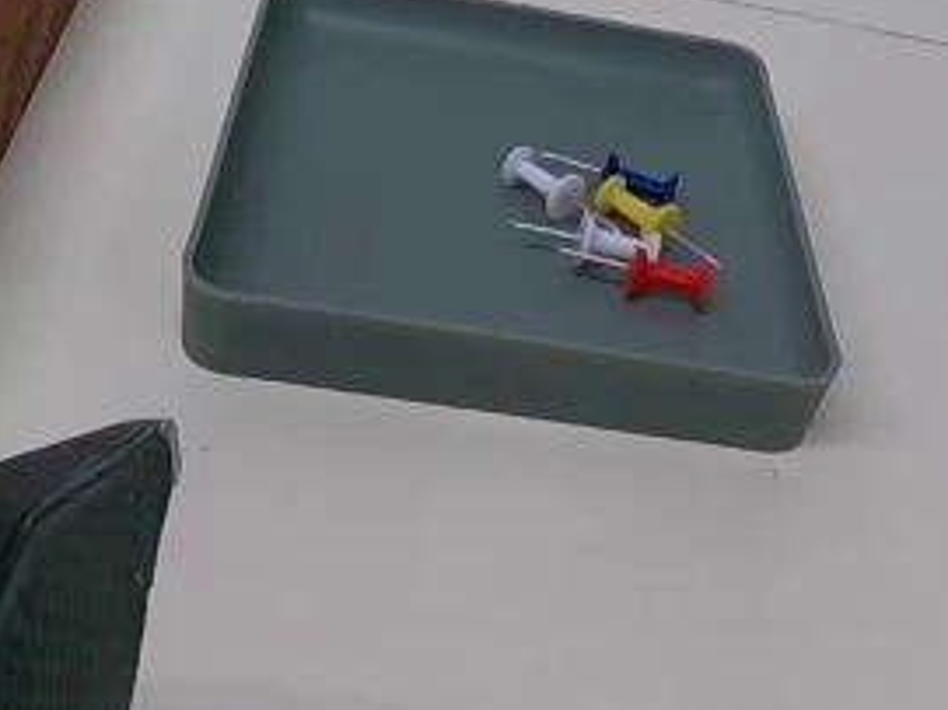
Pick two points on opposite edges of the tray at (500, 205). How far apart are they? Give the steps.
Actual span ~ 9.3 cm
Endpoints: (215, 163), (813, 251)
Span in pixels = sqrt((813 - 215)**2 + (251 - 163)**2) = 604 px
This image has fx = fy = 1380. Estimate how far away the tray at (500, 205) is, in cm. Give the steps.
Depth = focal length * actual span / span in pixels = 1380 * 9.3 / 604 = 21.2 cm
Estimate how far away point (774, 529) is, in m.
0.184
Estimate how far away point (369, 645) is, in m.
0.156
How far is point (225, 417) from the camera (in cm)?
17.8
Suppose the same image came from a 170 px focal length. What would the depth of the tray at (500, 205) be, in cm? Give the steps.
Depth = focal length * actual span / span in pixels = 170 * 9.3 / 604 = 2.6 cm
